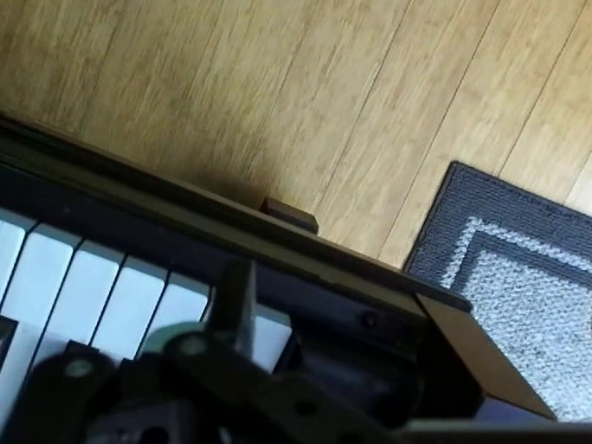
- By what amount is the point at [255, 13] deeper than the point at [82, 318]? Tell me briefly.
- The point at [255, 13] is 0.72m farther back.
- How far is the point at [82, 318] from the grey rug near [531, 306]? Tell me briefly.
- ~1.06m
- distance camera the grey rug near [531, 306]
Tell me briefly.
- That's 1.22m.
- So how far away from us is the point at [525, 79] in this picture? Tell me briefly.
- It's about 1.11m away.
